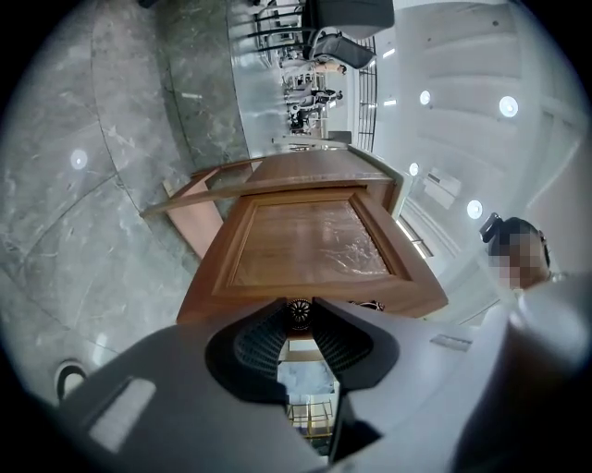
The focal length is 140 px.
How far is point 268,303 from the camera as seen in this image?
88mm

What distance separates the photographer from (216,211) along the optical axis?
0.593 metres

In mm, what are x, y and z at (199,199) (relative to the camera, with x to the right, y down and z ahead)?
(-248, -88, 310)

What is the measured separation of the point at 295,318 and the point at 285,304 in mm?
16

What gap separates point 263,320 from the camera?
0.070 meters

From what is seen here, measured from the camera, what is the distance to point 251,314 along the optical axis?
7.4cm

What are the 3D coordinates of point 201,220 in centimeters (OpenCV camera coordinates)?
(-39.0, -5.5, 50.5)

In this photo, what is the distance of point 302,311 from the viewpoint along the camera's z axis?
0.094 metres

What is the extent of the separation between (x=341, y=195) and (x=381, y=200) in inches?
4.05

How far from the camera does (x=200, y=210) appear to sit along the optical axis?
0.493 m

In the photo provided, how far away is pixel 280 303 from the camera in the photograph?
0.089 metres

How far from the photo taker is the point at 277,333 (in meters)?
0.083

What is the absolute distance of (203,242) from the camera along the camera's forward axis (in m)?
0.536

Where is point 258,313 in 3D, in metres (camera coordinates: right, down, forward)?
(-0.023, 0.048, 0.076)
